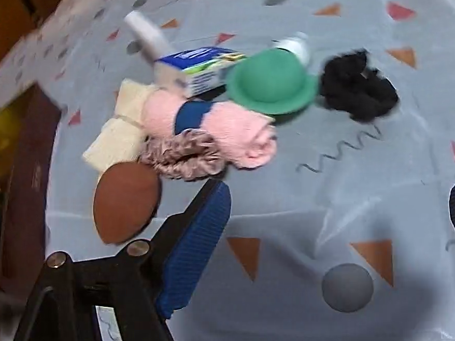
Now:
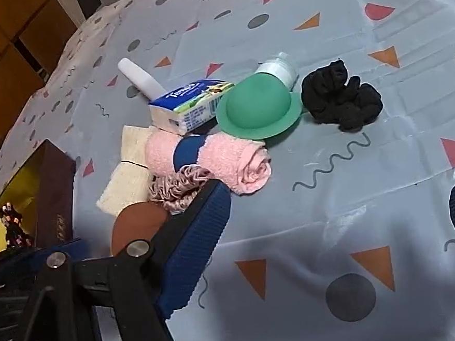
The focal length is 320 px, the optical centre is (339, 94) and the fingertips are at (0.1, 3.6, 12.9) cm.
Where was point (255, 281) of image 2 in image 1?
[246, 260]
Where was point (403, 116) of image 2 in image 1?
[416, 115]
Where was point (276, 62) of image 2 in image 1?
[296, 41]
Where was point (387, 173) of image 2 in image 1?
[396, 168]
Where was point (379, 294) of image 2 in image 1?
[376, 287]
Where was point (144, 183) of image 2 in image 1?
[137, 142]
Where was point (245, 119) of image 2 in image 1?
[258, 92]
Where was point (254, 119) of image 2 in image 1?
[267, 93]
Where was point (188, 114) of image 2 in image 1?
[198, 77]
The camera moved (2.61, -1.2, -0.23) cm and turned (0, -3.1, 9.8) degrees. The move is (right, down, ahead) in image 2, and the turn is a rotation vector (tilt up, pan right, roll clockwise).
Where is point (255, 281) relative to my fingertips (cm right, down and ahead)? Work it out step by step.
In image 1: (246, 260)
Lens distortion: too large to triangulate
Depth by eye ≈ 18.7 cm
Right of the camera ≈ -5.8 cm
Down from the camera ≈ 12.8 cm
From the fingertips = (right, down, depth) - fingertips = (-5.8, 12.8, 18.7) - (0.1, 3.6, 12.9) = (-5.9, 9.2, 5.8) cm
Between the fingers? no
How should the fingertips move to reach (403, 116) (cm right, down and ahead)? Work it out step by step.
In image 1: (416, 115)
Lens distortion: small
With the camera's turn undone = (416, 115) rotated by (0, 3.1, -9.8) degrees = (437, 100)
Shift in x = 437 - 403 = 34 px
Pixels from centre = 437 - 339 = 98 px
Depth = (focal length × move right - pixels from centre × move ahead) / shift = (320 × 2.61 - 98 × (-0.23)) / 34 = (835.2 - (-22.54)) / 34 = 857.74 / 34 = 25.2 cm
Right of the camera = (x - centre x) × depth / focal length = (403 - 339) × 25.2 / 320 = 5.0 cm
Down from the camera = (y - centre y) × depth / focal length = (116 - 94) × 25.2 / 320 = 1.7 cm
From the fingertips = (right, down, depth) - fingertips = (5.0, 1.7, 25.2) - (0.1, 3.6, 12.9) = (4.9, -1.9, 12.3) cm
Between the fingers? no
